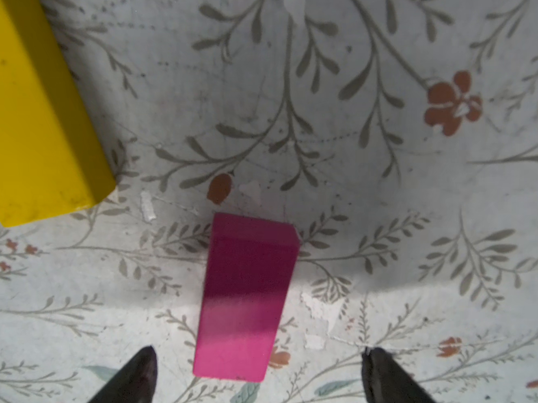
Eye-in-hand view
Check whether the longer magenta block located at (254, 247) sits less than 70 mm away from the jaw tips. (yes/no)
yes

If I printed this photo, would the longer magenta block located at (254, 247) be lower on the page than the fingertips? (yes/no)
no

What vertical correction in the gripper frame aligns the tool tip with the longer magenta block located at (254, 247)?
up 37 mm

